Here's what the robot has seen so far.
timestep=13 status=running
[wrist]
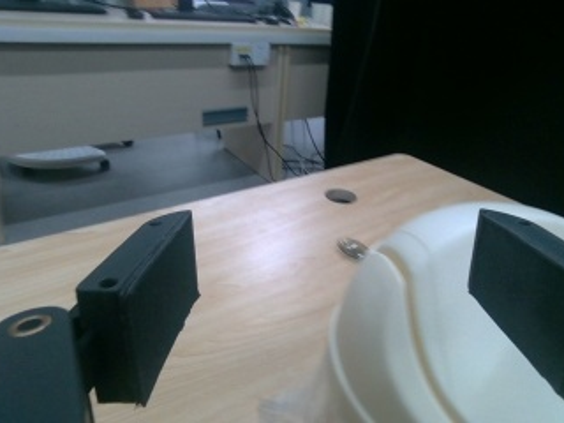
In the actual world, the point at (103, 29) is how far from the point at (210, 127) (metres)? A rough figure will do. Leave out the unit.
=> 0.5
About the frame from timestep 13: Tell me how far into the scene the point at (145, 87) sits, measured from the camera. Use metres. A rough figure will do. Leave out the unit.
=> 1.4
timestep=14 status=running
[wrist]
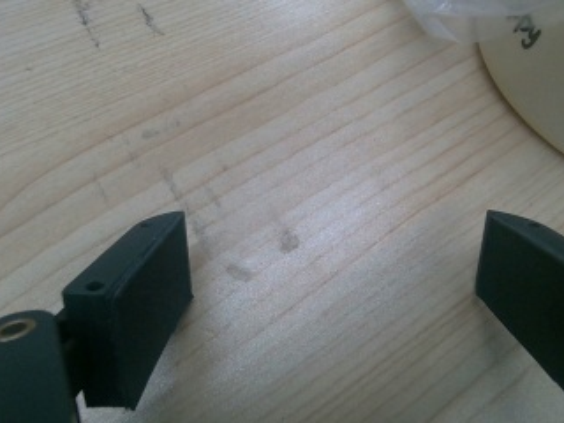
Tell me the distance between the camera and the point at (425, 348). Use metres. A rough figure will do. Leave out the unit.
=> 0.1
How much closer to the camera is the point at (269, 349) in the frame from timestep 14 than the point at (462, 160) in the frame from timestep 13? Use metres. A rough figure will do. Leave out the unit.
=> 1.3
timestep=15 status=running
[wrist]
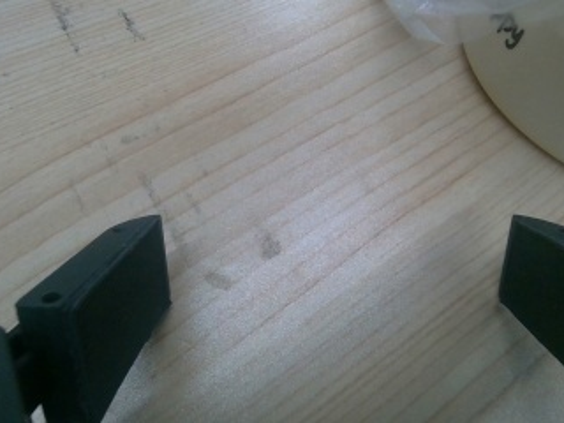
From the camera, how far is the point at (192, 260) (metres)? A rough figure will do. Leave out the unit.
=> 0.1
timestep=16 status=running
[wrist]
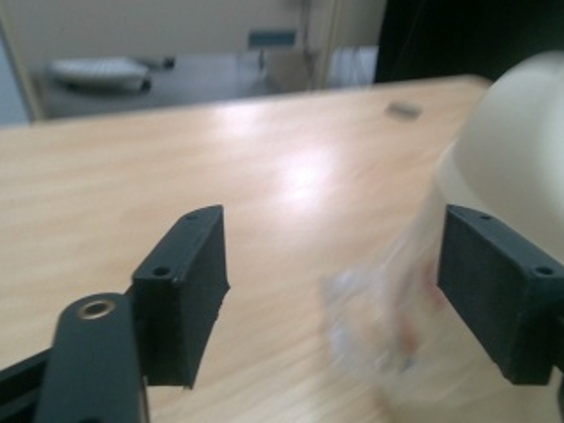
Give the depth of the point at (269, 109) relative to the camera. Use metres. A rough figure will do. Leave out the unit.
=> 0.5
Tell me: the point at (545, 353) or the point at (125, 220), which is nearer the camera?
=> point at (545, 353)
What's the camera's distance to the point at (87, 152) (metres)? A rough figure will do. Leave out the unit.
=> 0.4
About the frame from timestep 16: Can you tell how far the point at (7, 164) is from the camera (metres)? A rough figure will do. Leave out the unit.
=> 0.4
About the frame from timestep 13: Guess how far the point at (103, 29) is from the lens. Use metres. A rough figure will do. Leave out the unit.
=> 1.3
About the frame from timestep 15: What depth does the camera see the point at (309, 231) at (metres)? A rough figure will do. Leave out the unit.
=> 0.1
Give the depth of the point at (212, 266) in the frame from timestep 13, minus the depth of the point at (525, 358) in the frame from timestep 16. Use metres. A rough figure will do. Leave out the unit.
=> 0.4
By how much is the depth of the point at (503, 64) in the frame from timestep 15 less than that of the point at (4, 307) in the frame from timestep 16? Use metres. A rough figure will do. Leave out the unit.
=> 0.1
